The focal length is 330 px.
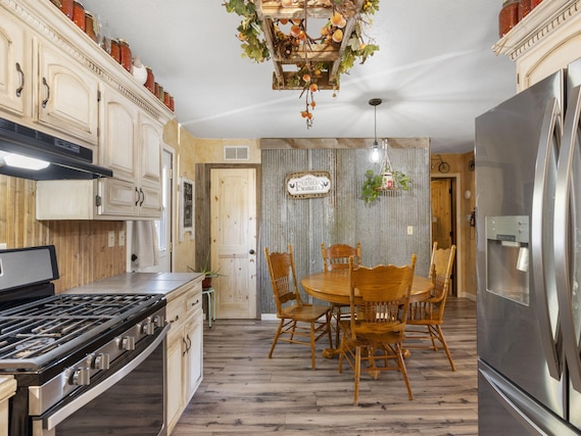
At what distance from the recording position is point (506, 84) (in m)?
2.84

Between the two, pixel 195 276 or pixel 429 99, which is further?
pixel 429 99

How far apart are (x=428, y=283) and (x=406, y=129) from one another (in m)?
2.12

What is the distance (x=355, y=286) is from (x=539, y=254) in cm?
142

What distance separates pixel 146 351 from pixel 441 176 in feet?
18.2

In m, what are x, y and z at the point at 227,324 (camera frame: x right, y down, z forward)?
(-0.82, 1.39, 4.33)

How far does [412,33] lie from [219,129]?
2.68m

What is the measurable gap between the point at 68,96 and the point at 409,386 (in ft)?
9.31

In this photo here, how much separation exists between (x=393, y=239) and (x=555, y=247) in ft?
12.1

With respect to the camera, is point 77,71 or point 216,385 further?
point 216,385

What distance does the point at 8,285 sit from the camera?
1.54 meters

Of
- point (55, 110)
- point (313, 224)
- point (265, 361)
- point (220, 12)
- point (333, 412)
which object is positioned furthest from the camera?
point (313, 224)

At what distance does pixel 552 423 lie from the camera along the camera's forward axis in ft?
3.14

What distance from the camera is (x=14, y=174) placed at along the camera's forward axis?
160 cm

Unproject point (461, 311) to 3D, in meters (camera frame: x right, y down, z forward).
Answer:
(2.47, 1.36, 4.72)

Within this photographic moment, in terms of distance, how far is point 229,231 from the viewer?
4.61 m

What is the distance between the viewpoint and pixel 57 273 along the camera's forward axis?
1.81 meters

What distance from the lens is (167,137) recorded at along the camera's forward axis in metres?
3.67

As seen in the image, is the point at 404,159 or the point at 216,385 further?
the point at 404,159

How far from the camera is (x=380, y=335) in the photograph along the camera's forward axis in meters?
2.45

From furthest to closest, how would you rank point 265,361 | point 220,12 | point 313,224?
point 313,224
point 265,361
point 220,12

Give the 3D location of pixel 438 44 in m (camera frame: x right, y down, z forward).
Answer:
(1.00, -1.17, 2.21)

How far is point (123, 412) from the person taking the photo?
1383 millimetres
